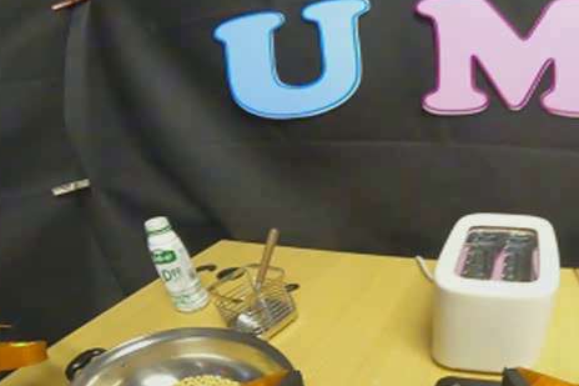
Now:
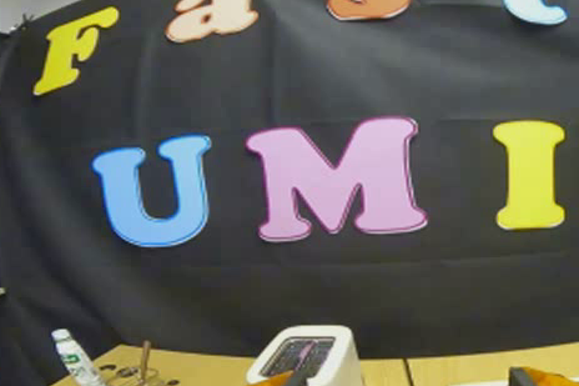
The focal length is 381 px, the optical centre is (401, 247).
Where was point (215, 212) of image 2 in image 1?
[369, 79]
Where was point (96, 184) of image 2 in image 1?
[218, 52]
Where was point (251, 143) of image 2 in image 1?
[422, 6]
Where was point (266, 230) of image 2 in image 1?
[433, 100]
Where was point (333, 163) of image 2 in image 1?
[523, 33]
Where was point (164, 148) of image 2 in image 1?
[309, 10]
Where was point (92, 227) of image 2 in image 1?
[208, 102]
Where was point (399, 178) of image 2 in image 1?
out of view
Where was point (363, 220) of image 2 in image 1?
[552, 99]
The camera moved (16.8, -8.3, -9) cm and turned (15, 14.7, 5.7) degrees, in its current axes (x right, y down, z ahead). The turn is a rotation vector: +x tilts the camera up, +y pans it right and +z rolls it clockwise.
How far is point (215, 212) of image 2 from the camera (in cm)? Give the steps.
Same point in image 1: (369, 79)
Lens distortion: too large to triangulate
Estimated depth: about 77.3 cm
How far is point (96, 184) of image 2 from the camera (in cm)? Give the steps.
Same point in image 1: (218, 52)
Lens distortion: too large to triangulate
Estimated depth: about 69.4 cm
